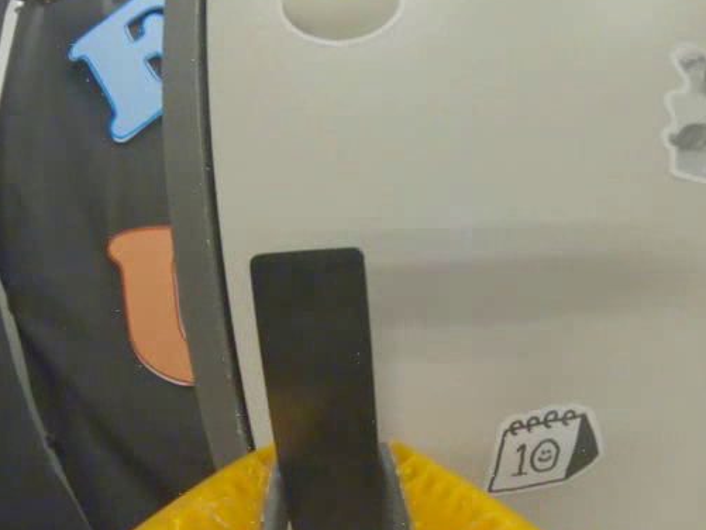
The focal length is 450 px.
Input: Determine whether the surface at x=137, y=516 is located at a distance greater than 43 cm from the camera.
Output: Yes.
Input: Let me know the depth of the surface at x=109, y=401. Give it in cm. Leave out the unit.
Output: 84.1
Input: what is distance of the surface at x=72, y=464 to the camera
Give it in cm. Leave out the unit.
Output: 85.9
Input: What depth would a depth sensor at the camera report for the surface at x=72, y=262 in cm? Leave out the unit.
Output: 82.7
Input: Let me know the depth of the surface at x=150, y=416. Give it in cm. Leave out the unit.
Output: 83.6
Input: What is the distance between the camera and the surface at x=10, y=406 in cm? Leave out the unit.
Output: 75.6
